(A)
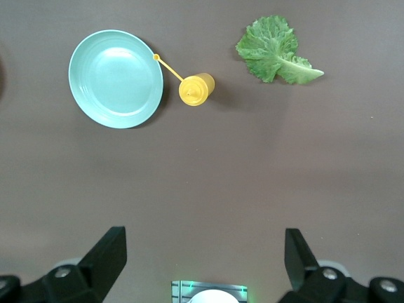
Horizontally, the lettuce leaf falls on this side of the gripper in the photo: right
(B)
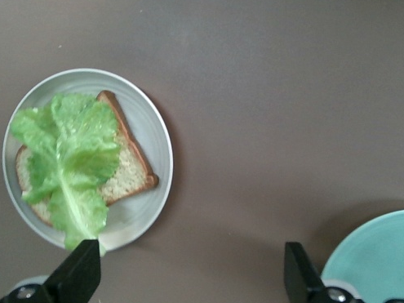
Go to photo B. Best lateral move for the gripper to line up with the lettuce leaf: left.
